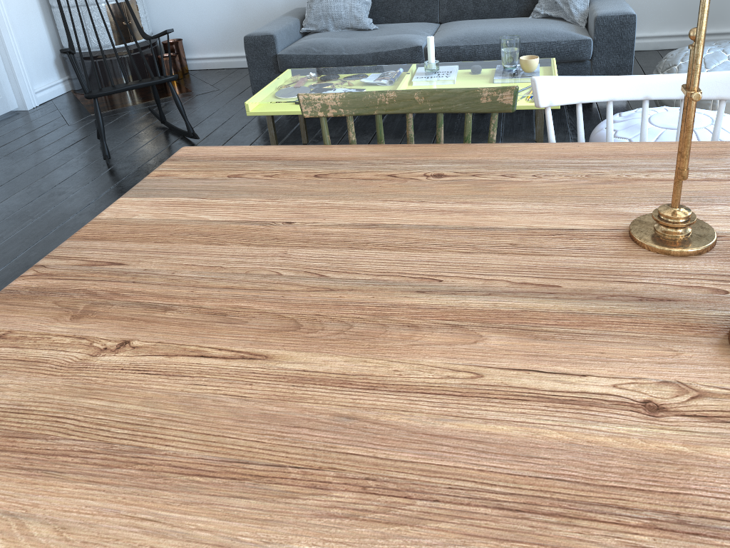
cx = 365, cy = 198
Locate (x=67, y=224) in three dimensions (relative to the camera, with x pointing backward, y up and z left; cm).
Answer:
(-285, -11, 135)

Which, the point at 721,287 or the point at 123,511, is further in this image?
the point at 721,287

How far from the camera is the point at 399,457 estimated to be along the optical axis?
590mm

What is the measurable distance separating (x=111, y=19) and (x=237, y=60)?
3.38 ft

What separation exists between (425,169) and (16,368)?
2.42 ft

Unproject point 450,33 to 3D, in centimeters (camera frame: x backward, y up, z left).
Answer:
(-394, 104, -53)

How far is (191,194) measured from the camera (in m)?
1.20

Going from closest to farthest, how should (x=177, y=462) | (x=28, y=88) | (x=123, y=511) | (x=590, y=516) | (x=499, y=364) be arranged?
(x=590, y=516) < (x=123, y=511) < (x=177, y=462) < (x=499, y=364) < (x=28, y=88)

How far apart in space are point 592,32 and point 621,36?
157 mm

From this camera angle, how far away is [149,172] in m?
3.34

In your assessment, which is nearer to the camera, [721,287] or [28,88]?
[721,287]

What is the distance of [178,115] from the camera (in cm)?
426

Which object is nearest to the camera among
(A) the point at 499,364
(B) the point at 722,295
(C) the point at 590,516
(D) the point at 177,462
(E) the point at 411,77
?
(C) the point at 590,516

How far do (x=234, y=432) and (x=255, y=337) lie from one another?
16 cm

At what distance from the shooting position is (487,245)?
3.05 ft

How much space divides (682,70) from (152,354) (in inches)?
118

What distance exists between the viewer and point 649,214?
94cm

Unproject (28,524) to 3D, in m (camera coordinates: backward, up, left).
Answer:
(-0.56, -0.29, 0.30)

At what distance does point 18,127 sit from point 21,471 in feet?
14.3

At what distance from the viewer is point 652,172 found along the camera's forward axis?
1.09m

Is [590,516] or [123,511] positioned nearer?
[590,516]

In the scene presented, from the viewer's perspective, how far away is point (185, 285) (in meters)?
0.91

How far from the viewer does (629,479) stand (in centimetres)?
54
